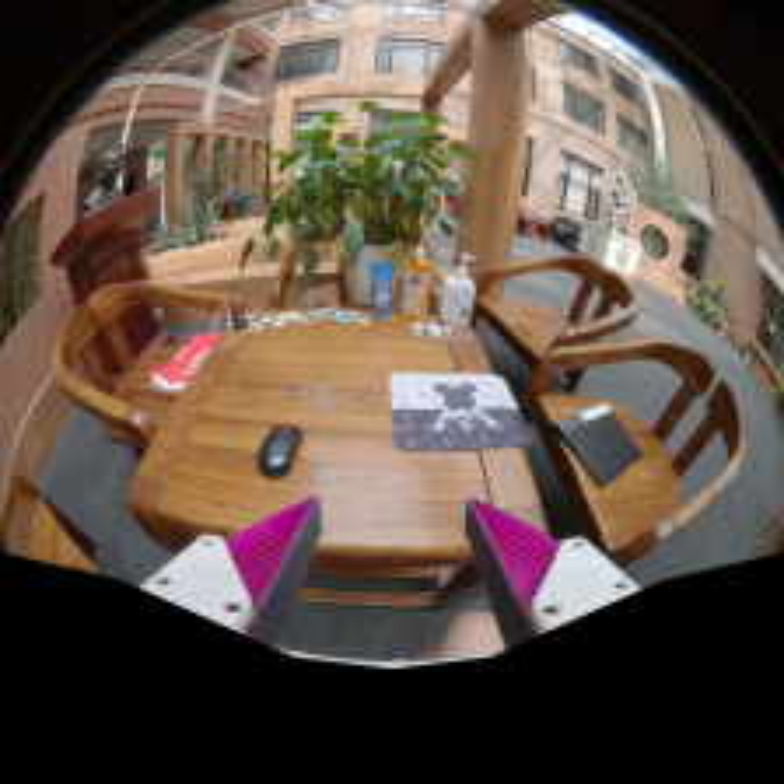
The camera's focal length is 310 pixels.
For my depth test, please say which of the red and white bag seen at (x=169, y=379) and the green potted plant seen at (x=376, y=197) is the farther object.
The green potted plant

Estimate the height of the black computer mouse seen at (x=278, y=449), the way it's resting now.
2.7 cm

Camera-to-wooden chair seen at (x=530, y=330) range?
122.7 cm

